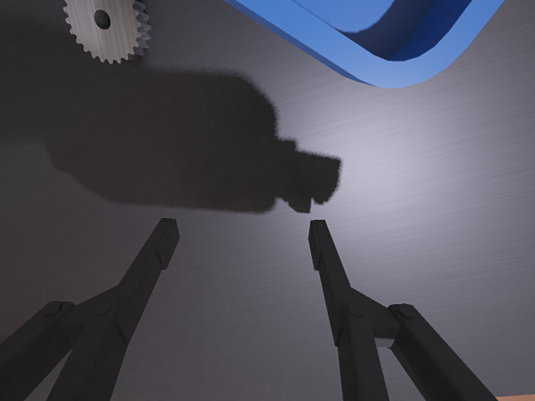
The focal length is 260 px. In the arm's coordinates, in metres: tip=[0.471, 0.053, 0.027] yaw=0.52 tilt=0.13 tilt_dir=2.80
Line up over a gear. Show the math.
Gear: pixel (114, 38)
Spot straight below the gripper: (249, 208)
Gap right in the image ≈ -0.049 m
Gap up in the image ≈ 0.076 m
Image right, in the arm's axes = (cos(yaw), sin(yaw)) = (cos(0.52), sin(0.52)) = (0.868, 0.497)
Image up, in the arm's axes = (-sin(yaw), cos(yaw)) = (-0.497, 0.868)
Move = gap right × image right + gap up × image up = -0.049 × (0.868, 0.497) + 0.076 × (-0.497, 0.868) = (-0.080, 0.042) m
Goal = tip + move = (0.471, 0.053) + (-0.080, 0.042) = (0.391, 0.095) m
Length of the move = √((-0.080)² + 0.042²) = 0.090 m
Lined up before moving (within 0.02 m)? 0.090 ≥ 0.02, so no
